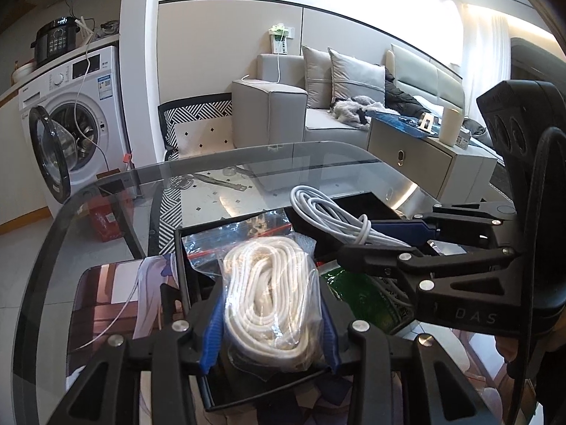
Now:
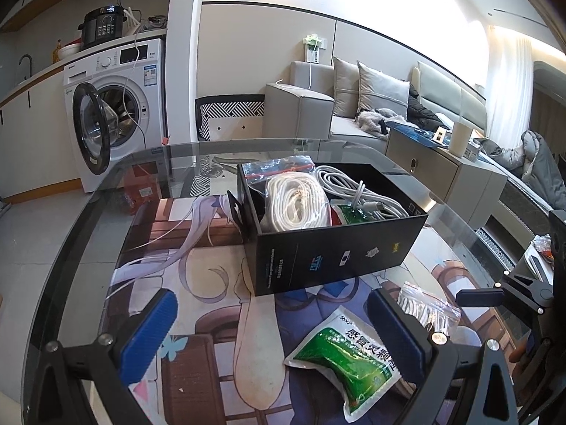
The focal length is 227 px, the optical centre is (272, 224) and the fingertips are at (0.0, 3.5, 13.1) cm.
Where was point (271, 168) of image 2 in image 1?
[227, 238]
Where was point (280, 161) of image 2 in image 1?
[239, 225]
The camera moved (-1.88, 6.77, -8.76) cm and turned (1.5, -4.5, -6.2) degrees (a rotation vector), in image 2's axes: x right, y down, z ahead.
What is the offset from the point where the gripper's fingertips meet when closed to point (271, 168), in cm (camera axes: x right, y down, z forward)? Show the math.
Match in image 1: (227, 238)
Lens distortion: small
Corrected for the turn = (227, 238) rotated by (-1.5, 4.5, 6.2) degrees = (244, 240)
Parallax in y = 240 - 168 = 72 px
Pixels from centre = 240 - 224 = 16 px
Depth = (focal length * move down - pixels from centre * move ahead) / parallax = (227 * 6.77 - 16 * (-8.76)) / 72 = (1536.79 - (-140.16)) / 72 = 1676.95 / 72 = 23.3 cm
Right of the camera ≈ -0.2 cm
Down from the camera ≈ -5.9 cm
From the fingertips = (right, down, depth) - fingertips = (-0.2, -5.9, 23.3) - (0.0, 3.5, 13.1) = (-0.2, -9.4, 10.2) cm
If I closed now, would that point be between the fingertips? no
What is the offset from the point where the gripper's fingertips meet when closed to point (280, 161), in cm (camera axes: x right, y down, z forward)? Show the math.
Match in image 1: (239, 225)
Lens distortion: small
Corrected for the turn = (239, 225) rotated by (-1.5, 4.5, 6.2) degrees = (257, 228)
Parallax in y = 228 - 161 = 67 px
Pixels from centre = 228 - 224 = 4 px
Depth = (focal length * move down - pixels from centre * move ahead) / parallax = (227 * 6.77 - 4 * (-8.76)) / 67 = (1536.79 - (-35.04)) / 67 = 1571.83 / 67 = 23.5 cm
Right of the camera ≈ 0.8 cm
Down from the camera ≈ -6.7 cm
From the fingertips = (right, down, depth) - fingertips = (0.8, -6.7, 23.5) - (0.0, 3.5, 13.1) = (0.8, -10.2, 10.4) cm
If I closed now, would that point be between the fingertips? no
